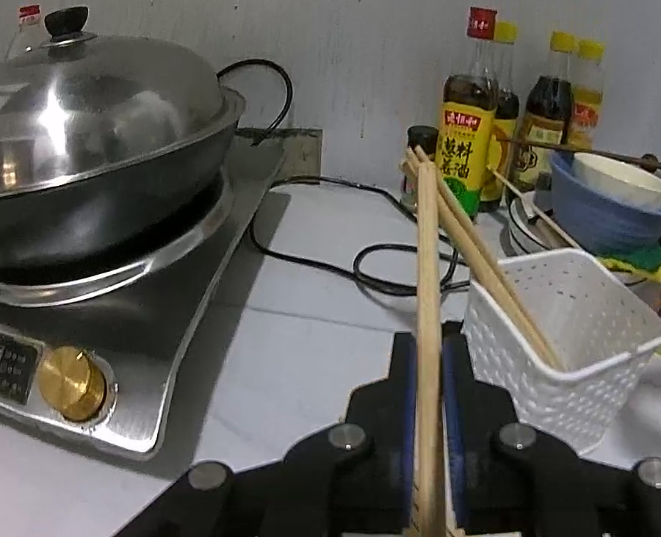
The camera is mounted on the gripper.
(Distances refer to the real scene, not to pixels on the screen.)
Estimate the distance that separates the spot at (528, 61) and the spot at (269, 479). A rough figure will do.
Answer: About 61 centimeters.
Determine whether the spot at (528, 61) or the spot at (269, 479) is closer to the camera.
Answer: The spot at (269, 479).
What is the Euclidean distance between the spot at (322, 59) and the spot at (284, 321)? A rough figure will do.
Answer: About 35 centimeters.
In this picture, how far from the camera is the spot at (548, 7)? A rough figure will do.
Answer: About 47 centimeters.
does the camera sit more than 67 centimeters from the spot at (284, 321)
Answer: Nope.
Pick the nearer of the spot at (75, 32) and the spot at (322, 59).
Answer: The spot at (75, 32).
